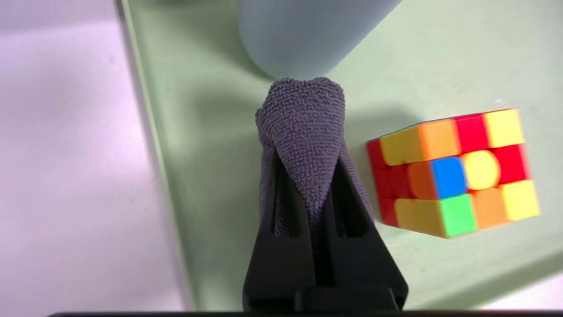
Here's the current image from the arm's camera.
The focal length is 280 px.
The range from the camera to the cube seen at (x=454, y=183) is 13.3 centimeters.
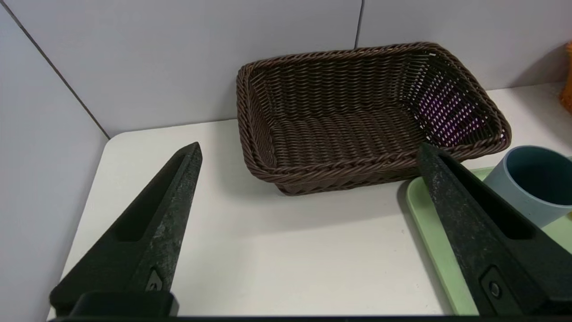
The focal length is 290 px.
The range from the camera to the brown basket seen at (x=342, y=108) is 45.7 centimeters.
